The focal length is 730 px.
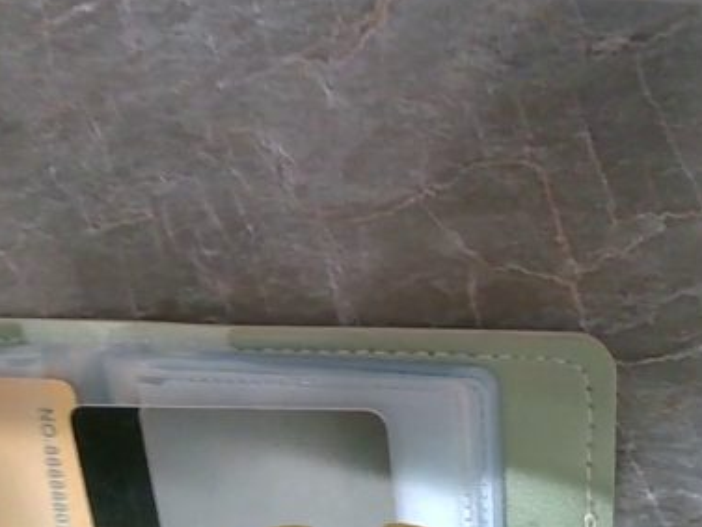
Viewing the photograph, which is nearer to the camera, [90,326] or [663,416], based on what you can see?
[663,416]

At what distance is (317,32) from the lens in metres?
0.11

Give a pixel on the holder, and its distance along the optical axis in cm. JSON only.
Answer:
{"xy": [563, 380], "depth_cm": 10.7}

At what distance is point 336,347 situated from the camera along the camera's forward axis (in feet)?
0.38

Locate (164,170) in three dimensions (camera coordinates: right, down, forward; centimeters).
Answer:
(-3.0, -1.5, 11.8)

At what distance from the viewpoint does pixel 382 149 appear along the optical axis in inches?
4.21

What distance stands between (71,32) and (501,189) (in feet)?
0.24

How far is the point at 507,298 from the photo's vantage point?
0.11m

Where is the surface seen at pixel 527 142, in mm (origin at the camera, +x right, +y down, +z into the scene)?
(24, -17, 101)

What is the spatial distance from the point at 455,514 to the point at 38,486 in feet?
0.24

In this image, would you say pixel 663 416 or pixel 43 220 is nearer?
pixel 663 416

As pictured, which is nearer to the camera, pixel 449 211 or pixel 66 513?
pixel 449 211

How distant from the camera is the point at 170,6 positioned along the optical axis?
0.365ft

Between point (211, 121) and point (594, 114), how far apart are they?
0.06m

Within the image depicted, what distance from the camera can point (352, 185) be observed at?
109 millimetres

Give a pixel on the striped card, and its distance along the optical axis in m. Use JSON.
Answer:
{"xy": [246, 468], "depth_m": 0.118}

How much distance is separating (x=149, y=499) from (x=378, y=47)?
0.08 m

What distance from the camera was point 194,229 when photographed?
119mm

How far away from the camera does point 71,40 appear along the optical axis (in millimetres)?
117
